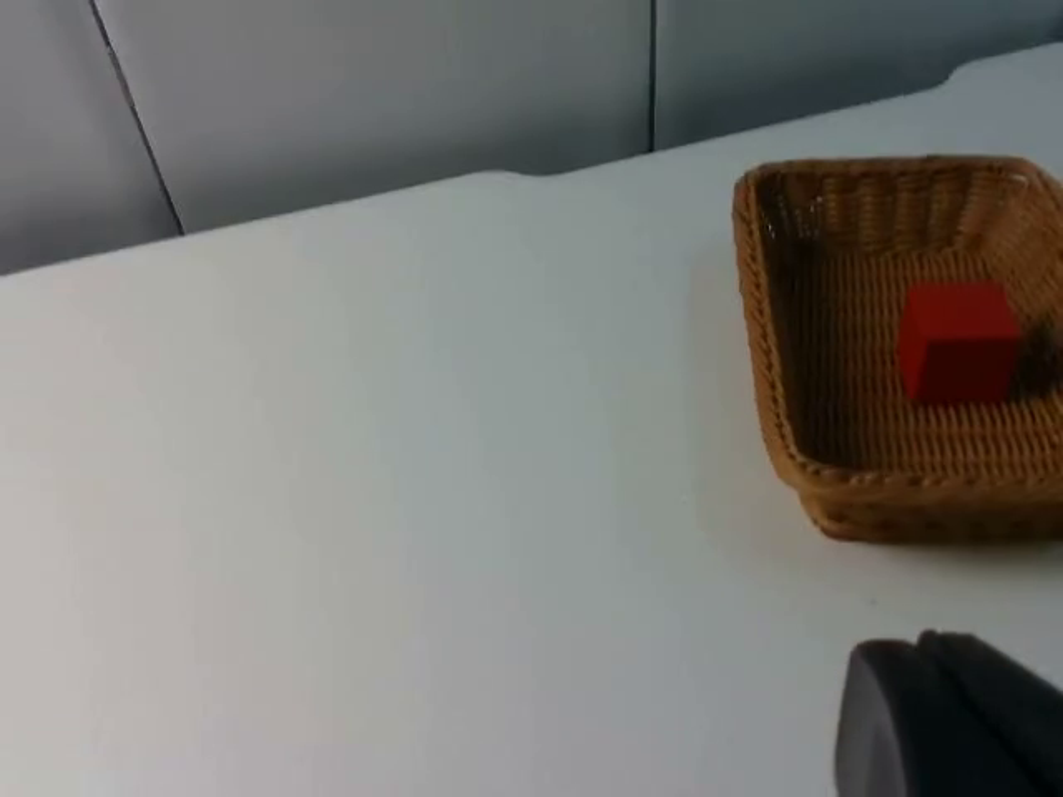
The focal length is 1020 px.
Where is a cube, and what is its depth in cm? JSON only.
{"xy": [960, 342], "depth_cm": 54.7}
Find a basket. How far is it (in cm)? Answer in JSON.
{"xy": [761, 339], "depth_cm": 56.1}
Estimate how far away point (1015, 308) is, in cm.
63.3
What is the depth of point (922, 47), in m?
0.890
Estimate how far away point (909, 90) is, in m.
0.917
